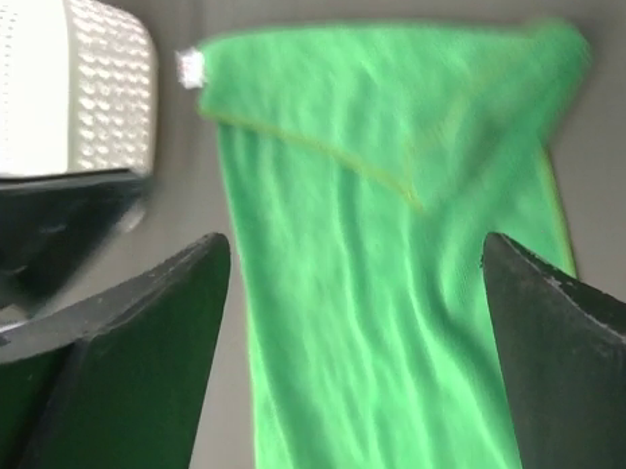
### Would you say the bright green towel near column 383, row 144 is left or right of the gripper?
right

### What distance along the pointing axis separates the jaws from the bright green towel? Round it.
12 cm

